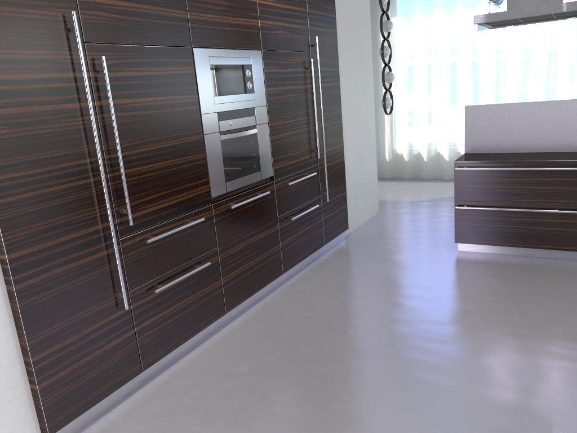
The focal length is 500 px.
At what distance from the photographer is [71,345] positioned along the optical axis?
2448 mm

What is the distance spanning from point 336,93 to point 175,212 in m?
2.52

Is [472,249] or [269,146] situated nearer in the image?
[269,146]

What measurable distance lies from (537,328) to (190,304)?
2206 millimetres

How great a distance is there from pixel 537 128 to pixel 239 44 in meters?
2.78

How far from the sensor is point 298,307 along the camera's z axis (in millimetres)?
3773

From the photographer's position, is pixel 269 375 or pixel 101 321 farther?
pixel 269 375

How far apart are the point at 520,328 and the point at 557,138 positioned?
2.07 meters

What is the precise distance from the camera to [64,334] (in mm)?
2411

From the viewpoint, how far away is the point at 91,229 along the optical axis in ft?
8.25

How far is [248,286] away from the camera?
3761 mm

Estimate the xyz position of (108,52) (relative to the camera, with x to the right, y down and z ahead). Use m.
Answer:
(-0.92, -0.84, 2.55)

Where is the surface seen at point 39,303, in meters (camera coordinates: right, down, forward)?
(-1.14, 0.40, 2.29)

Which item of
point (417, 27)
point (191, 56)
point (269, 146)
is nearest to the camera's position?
point (191, 56)

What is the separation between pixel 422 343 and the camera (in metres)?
3.10

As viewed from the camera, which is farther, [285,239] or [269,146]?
[285,239]

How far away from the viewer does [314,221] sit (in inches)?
183

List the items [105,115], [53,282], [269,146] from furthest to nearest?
[269,146], [105,115], [53,282]

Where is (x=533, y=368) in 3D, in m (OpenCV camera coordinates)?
(1.35, 0.83, 2.74)

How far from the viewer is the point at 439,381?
270 centimetres

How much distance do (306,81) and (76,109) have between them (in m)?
2.39

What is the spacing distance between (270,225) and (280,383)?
4.79 ft

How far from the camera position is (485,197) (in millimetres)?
4391
